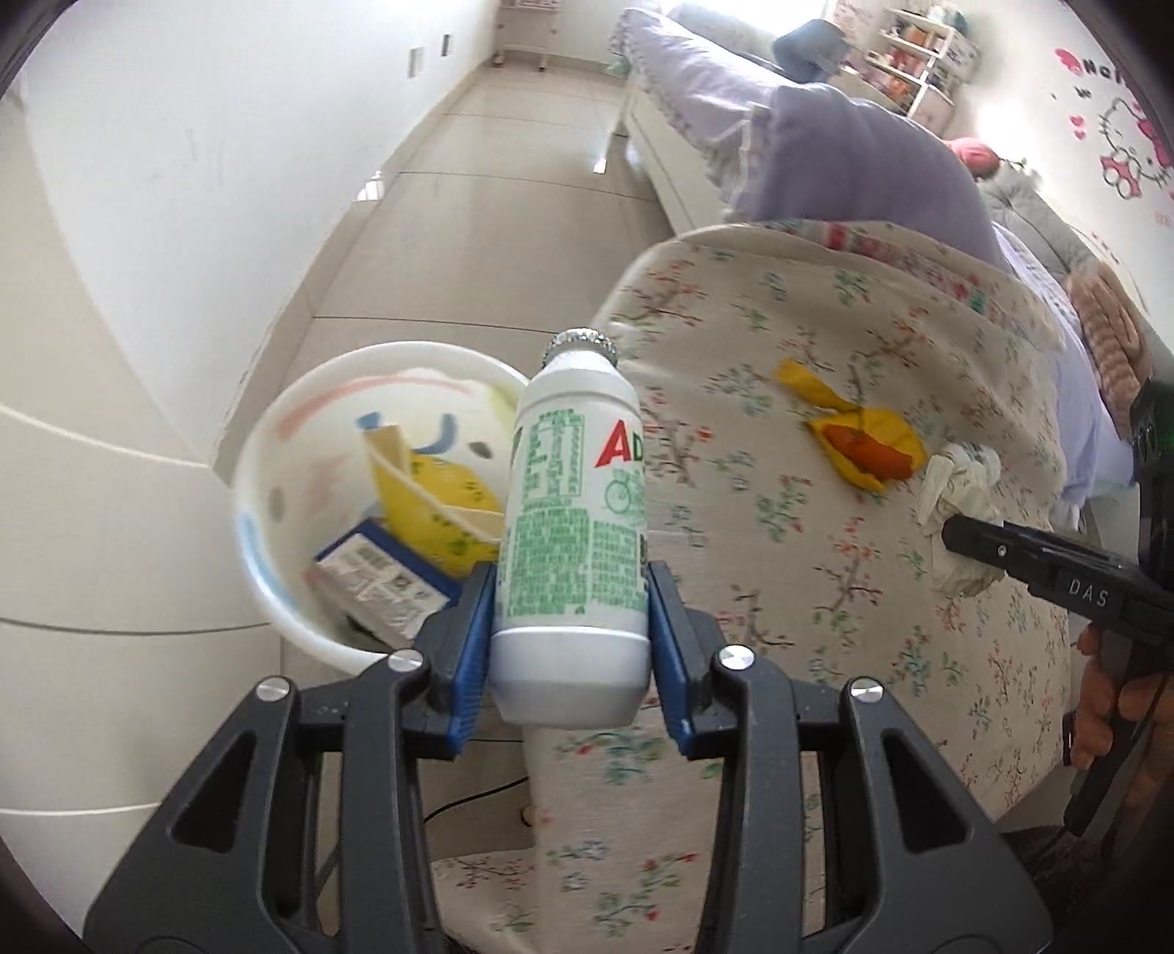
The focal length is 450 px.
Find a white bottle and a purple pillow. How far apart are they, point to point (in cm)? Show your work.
White bottle: pixel (569, 650), depth ≈ 8.8 cm
Purple pillow: pixel (825, 157), depth ≈ 23.4 cm
Difference across the image ≈ 32.2 cm
Depth difference = 23.4 − 8.8 = 14.6 cm
Straight-line distance = √(difference across the image² + depth difference²) = √(32.2² + 14.6²) = 35.4 cm
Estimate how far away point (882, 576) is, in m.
0.229
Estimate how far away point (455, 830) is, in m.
0.348
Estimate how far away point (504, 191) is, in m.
0.964
